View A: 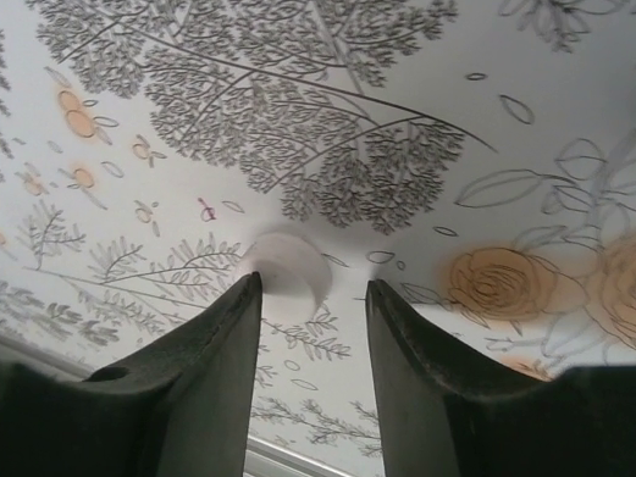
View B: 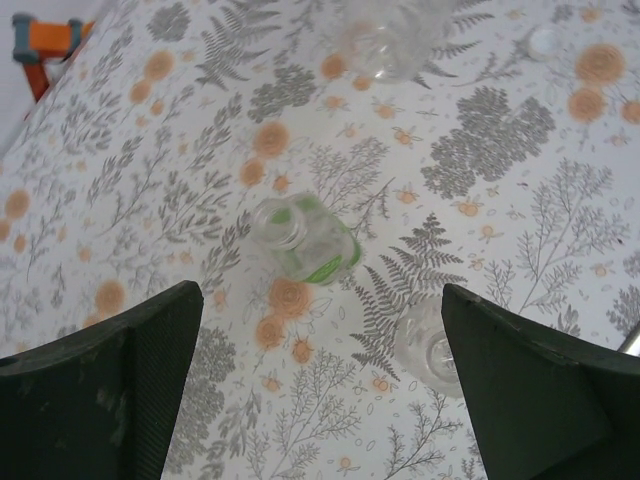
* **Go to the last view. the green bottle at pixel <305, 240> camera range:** 26.5 centimetres
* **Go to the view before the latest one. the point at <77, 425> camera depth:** 4.4 centimetres
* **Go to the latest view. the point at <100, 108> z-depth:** 50.6 centimetres
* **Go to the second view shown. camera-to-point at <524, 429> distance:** 9.0 centimetres
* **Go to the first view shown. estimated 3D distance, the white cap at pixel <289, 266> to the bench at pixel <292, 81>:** 5.8 centimetres
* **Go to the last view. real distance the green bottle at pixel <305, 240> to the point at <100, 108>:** 40.4 centimetres
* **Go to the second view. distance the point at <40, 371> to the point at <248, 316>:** 34.6 centimetres
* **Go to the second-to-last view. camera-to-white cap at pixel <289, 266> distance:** 15.0 centimetres
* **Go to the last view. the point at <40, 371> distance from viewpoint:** 6.6 centimetres
